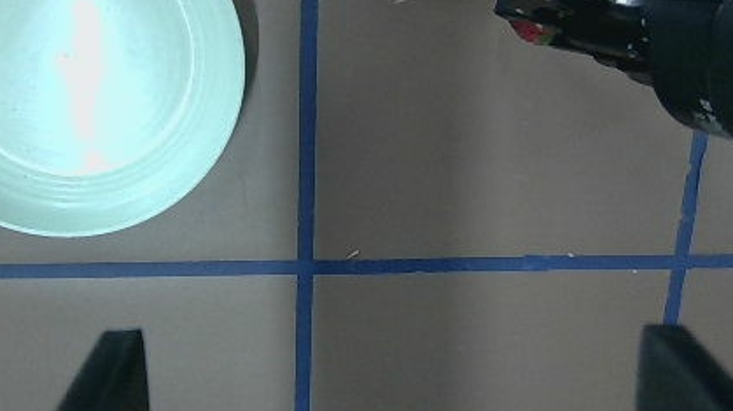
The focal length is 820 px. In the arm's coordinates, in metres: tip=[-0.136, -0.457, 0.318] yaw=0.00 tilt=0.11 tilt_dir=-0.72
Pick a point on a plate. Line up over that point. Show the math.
Plate: at (53, 51)
Spot straight below the gripper: (317, 59)
Error right in the image ≈ -0.145 m
Error up in the image ≈ 0.010 m
Image right, in the arm's axes = (cos(yaw), sin(yaw)) = (cos(0.00), sin(0.00)) = (1.000, 0.000)
Image up, in the arm's axes = (-sin(yaw), cos(yaw)) = (0.000, 1.000)
Move = error right * image right + error up * image up = -0.145 * (1.000, 0.000) + 0.010 * (0.000, 1.000) = (-0.145, 0.010) m
Goal = tip + move = (-0.136, -0.457) + (-0.145, 0.010) = (-0.281, -0.447) m
Distance to move = sqrt((-0.145)^2 + 0.010^2) = 0.145 m
Already lined up (within 0.02 m)? 0.145 >= 0.02, so no
